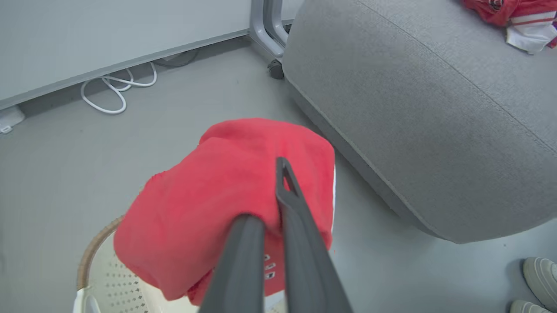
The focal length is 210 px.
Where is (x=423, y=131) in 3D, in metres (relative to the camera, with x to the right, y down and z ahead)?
(0.225, -0.028, 0.324)

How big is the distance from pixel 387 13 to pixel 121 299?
0.577m

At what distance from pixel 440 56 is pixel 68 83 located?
751mm

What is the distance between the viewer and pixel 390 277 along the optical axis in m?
0.441

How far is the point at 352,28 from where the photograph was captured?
14.16 inches

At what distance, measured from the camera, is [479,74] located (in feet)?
0.901

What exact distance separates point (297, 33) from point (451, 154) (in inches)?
14.76

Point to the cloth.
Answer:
(209, 196)

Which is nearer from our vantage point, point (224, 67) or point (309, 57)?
point (309, 57)

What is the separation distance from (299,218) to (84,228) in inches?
20.58

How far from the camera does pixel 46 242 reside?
37.0 centimetres

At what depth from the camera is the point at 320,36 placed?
0.410 metres

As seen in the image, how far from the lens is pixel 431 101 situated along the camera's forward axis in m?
0.303

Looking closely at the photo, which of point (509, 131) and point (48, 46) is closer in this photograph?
point (509, 131)

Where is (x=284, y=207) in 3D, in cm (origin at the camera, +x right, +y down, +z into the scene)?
(0.2, 1.9, 7.2)

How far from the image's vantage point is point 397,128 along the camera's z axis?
0.356 meters

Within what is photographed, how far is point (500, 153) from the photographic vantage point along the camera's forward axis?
0.262 metres

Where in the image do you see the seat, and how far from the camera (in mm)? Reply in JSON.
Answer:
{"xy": [414, 108], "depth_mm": 323}

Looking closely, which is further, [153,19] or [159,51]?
[159,51]
